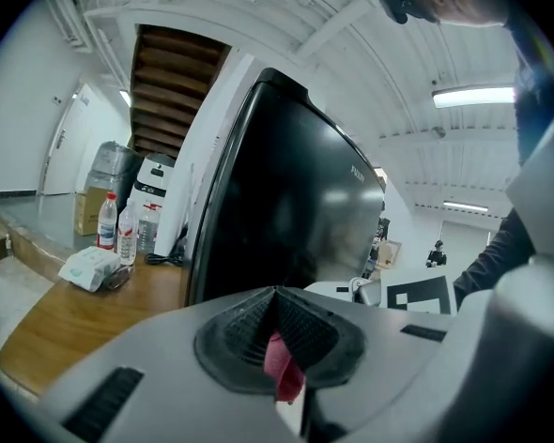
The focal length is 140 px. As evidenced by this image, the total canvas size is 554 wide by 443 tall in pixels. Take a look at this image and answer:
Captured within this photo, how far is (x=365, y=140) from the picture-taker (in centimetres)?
196.9

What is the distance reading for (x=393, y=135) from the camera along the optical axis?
1.79 metres

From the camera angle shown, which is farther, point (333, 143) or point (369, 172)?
point (369, 172)

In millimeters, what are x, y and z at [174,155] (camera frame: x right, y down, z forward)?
(-1993, -1283, 2228)

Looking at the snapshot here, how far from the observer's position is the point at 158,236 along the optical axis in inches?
38.45

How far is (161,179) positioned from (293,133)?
6.330 ft

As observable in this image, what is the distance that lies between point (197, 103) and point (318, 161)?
2.47 metres

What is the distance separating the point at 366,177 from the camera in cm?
26.0

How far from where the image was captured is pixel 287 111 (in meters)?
0.14

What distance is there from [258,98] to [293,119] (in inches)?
1.86

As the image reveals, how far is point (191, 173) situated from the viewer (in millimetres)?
1200

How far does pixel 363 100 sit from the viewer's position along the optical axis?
1.42 meters

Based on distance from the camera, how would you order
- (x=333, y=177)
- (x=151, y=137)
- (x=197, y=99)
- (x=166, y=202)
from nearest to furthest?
(x=333, y=177) < (x=166, y=202) < (x=197, y=99) < (x=151, y=137)

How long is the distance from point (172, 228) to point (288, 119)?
136.7 centimetres

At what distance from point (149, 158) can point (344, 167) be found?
2.11m

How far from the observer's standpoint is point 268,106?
125mm

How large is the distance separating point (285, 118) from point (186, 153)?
3.961 feet

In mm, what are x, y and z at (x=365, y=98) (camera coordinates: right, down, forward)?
(1222, -1667, 1365)

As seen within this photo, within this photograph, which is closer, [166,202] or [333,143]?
[333,143]

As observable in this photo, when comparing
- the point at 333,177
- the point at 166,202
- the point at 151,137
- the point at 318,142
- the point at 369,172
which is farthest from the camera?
the point at 151,137

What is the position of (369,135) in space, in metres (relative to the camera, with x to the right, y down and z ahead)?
(1.543, -1.413, 1.899)

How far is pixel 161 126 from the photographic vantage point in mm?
1679

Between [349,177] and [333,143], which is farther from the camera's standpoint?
[349,177]
